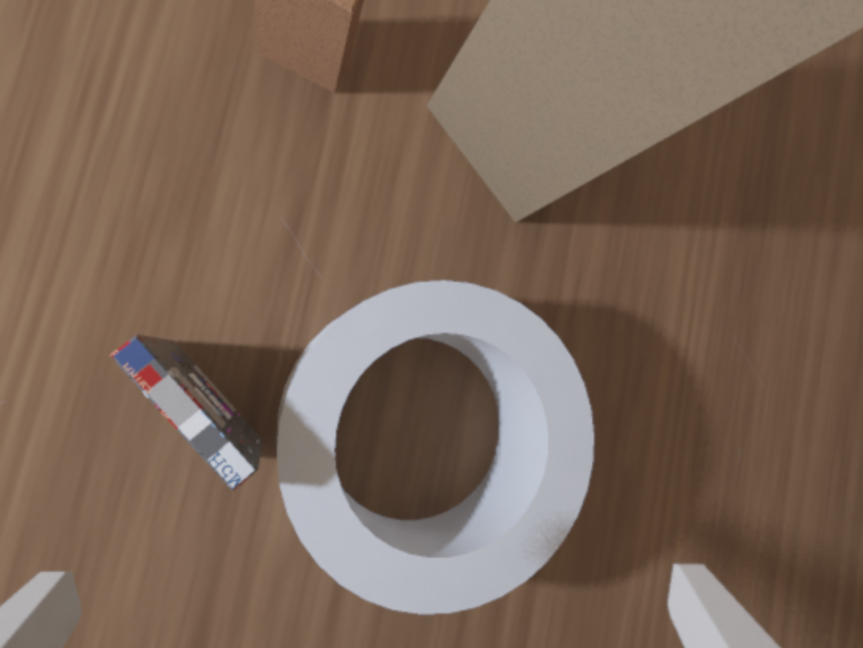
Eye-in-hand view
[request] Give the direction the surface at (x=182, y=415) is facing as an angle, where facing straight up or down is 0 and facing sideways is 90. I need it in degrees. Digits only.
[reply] 1
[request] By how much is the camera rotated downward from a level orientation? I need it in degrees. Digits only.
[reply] 75
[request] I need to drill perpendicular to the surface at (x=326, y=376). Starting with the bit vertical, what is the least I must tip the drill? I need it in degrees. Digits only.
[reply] 0
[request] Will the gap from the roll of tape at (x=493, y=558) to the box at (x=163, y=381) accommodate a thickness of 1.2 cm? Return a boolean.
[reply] False
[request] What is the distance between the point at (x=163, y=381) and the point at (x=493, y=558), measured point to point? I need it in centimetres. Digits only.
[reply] 12.2
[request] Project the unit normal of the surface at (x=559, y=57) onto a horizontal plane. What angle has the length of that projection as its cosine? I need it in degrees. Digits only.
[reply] 0
